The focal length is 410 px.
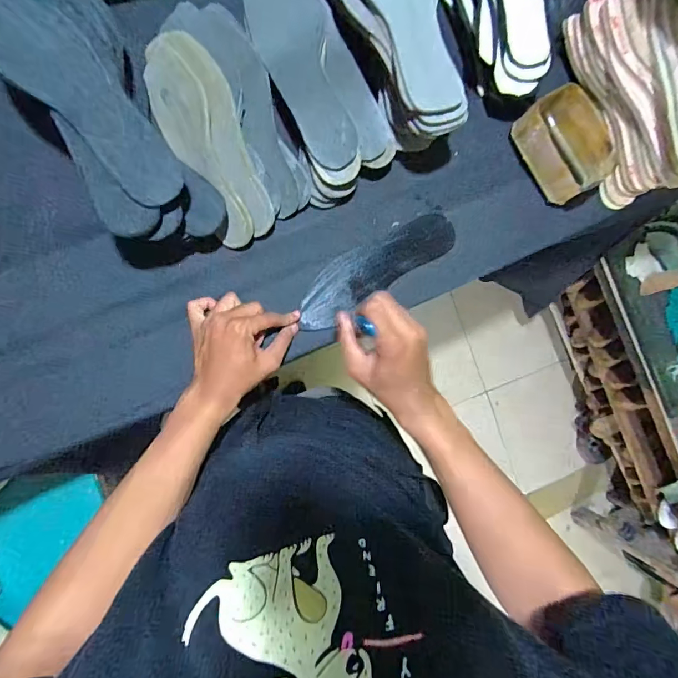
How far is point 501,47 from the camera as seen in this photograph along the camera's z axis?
49.6 centimetres

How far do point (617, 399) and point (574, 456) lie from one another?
0.463 meters

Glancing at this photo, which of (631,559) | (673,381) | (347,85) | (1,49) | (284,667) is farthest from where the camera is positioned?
(631,559)

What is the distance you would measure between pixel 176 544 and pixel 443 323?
4.229 ft

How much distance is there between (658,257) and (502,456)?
2.946 feet

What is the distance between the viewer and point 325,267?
0.524 m

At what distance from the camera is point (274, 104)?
47.6 cm

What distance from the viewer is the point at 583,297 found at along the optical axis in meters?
1.105

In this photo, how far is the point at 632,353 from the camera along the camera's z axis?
941mm

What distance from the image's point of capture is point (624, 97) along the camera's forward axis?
0.517 meters

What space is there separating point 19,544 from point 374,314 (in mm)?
782

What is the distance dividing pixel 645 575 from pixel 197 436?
1.695 meters

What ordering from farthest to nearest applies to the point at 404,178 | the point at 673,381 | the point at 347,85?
the point at 673,381 → the point at 404,178 → the point at 347,85

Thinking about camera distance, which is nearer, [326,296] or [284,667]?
[284,667]

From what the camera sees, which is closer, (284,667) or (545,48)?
(284,667)

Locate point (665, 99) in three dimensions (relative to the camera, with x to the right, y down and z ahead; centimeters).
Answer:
(38.4, -28.2, 48.5)

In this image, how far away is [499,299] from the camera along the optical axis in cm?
148.1

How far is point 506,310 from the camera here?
1.485 m

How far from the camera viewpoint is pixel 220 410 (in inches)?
17.39

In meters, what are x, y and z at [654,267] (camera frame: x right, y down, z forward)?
(0.682, -0.154, 0.891)

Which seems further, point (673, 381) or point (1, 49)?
point (673, 381)

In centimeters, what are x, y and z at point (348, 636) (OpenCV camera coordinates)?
(0.5, 15.5, 21.5)

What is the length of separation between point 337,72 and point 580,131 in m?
0.326
